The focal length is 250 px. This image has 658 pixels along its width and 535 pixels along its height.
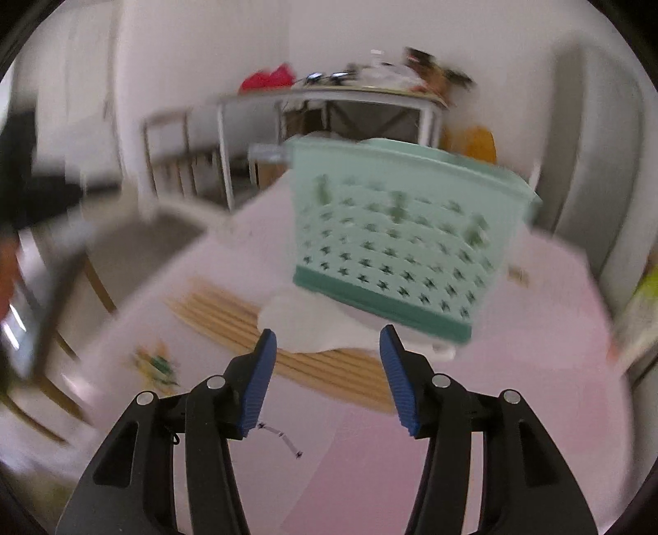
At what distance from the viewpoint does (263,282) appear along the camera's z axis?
259 mm

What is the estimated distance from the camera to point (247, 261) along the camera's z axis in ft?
0.938

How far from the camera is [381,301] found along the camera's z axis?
219 millimetres

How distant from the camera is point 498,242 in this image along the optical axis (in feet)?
0.462

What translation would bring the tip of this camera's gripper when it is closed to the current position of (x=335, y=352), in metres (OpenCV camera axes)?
(0.006, 0.026, 0.062)

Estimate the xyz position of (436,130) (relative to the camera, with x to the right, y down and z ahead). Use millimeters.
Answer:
(608, -781, 1143)

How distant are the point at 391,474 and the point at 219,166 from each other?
176.5 cm

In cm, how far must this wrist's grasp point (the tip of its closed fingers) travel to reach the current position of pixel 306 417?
6.7

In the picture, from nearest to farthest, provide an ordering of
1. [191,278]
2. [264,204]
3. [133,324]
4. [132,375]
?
1. [132,375]
2. [133,324]
3. [191,278]
4. [264,204]

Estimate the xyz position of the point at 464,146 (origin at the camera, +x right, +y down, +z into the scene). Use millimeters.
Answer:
(895, -814, 1311)

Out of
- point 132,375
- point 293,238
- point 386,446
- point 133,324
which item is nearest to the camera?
point 386,446

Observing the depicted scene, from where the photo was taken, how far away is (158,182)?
139.3 centimetres

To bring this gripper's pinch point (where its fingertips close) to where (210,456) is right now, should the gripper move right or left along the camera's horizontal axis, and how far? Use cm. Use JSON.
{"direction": "left", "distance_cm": 2.9}

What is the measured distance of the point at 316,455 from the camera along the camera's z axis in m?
0.130

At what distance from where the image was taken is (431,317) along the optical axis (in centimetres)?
20.2

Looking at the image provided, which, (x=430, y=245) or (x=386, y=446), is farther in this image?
(x=430, y=245)

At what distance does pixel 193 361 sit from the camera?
0.583 feet

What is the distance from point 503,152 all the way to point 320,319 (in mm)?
2120

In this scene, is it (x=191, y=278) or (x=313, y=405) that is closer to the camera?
(x=313, y=405)

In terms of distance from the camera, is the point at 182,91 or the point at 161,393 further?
the point at 182,91

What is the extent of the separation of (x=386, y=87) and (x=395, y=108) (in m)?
1.047

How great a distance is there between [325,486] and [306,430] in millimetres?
42

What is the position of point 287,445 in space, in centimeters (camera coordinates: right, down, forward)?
(-2.5, 11.1, 13.5)

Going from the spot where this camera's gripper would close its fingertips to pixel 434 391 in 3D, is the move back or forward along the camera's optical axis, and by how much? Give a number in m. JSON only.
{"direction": "back", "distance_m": 0.059}

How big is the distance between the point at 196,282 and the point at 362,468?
0.778 feet

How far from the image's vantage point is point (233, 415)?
6.4 cm

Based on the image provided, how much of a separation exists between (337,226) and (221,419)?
0.543ft
